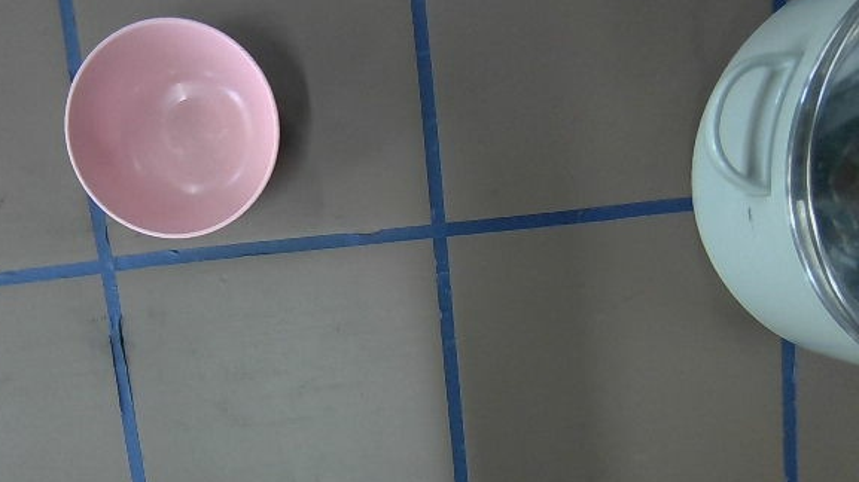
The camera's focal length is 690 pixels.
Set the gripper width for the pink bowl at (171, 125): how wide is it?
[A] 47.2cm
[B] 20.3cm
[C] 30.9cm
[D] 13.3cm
[D]
